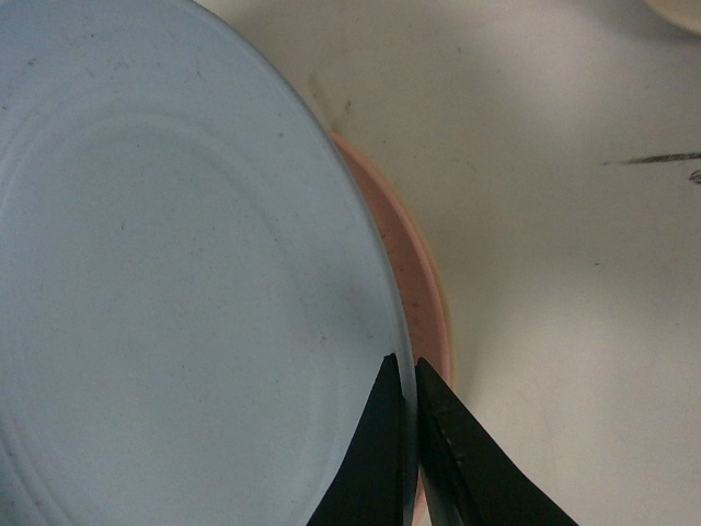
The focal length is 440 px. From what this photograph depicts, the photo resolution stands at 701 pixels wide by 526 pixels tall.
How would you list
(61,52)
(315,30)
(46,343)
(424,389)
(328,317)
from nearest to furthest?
1. (424,389)
2. (328,317)
3. (61,52)
4. (46,343)
5. (315,30)

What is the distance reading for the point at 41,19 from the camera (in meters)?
0.133

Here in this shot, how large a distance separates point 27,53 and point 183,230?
0.082m

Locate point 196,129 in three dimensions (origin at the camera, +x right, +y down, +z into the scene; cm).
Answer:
(-4.3, -3.9, 12.2)

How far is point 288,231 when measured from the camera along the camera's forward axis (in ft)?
0.380

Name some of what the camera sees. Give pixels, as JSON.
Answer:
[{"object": "pink plate", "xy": [422, 297]}]

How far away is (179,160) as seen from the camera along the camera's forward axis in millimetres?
127

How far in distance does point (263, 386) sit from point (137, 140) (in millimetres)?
83

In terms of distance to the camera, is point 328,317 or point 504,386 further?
point 504,386

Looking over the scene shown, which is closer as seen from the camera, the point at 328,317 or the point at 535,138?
the point at 328,317

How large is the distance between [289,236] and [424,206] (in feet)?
0.267

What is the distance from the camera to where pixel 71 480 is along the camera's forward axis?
0.160 metres

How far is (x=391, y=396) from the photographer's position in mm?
85

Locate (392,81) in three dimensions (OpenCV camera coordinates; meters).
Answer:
(0.018, -0.081, 0.188)

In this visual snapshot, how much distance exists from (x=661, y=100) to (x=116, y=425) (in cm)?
21.5

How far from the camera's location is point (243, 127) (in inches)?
4.43

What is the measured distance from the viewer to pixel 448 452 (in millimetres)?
72

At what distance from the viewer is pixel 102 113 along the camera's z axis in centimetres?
13.6
